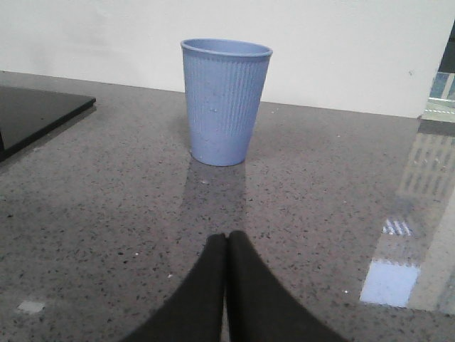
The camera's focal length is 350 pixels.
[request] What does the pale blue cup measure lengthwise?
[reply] About 5.0 in
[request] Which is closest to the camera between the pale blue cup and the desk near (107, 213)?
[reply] The desk
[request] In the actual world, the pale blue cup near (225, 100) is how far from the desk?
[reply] About 5.1 in
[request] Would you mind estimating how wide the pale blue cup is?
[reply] About 2.6 in
